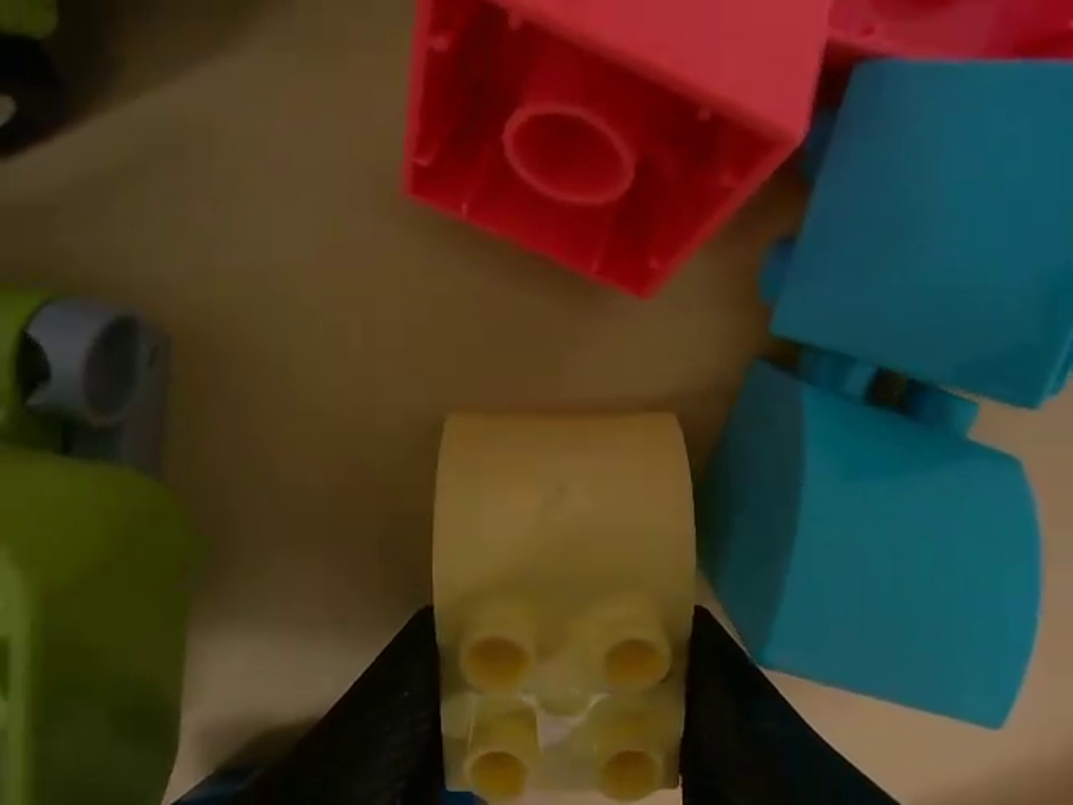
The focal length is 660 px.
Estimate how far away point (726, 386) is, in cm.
9.7
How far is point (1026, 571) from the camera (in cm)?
7.2
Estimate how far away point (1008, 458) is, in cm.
7.7
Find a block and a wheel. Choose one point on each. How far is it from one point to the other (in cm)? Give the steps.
Block: at (929, 264), depth ≈ 6.7 cm
Wheel: at (31, 91), depth ≈ 7.2 cm
Difference across the image ≈ 9.9 cm
Depth difference = 7.2 - 6.7 = 0.5 cm
Straight-line distance = √(difference across the image² + depth difference²) = √(9.9² + 0.5²) = 9.9 cm
